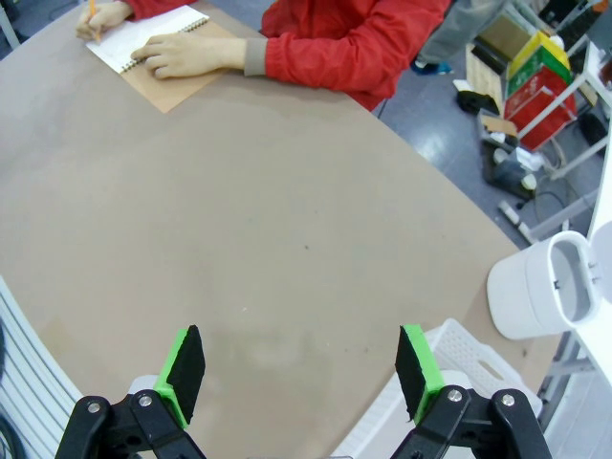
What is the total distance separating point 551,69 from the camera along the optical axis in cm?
163.5

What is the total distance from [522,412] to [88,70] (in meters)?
0.70

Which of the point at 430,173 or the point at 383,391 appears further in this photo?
the point at 430,173

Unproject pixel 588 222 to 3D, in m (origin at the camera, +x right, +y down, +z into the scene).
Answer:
(2.011, -0.113, 1.884)

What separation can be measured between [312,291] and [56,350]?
13.61 inches

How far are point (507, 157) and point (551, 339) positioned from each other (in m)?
1.44

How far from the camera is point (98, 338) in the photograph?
1.197 feet

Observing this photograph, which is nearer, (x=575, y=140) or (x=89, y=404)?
(x=89, y=404)

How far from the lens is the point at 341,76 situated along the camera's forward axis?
0.51 m

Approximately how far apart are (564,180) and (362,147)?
2200mm

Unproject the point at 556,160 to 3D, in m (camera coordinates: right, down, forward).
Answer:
(1.735, -0.541, 1.925)

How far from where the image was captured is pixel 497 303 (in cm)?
45.1

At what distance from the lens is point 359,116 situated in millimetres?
541

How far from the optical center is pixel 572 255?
1.354 ft

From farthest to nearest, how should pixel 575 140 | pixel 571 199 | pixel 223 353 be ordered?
pixel 575 140
pixel 571 199
pixel 223 353

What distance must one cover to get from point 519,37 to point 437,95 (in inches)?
48.20

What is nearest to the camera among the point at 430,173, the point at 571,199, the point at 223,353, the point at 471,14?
the point at 223,353

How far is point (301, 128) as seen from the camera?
0.51m

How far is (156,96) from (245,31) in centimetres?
22.0

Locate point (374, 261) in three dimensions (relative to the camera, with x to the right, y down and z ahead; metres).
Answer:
(0.093, 0.031, 0.464)

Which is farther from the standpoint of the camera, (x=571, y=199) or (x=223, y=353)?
(x=571, y=199)

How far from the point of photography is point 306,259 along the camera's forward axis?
0.45 metres

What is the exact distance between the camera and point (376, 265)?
1.516 feet
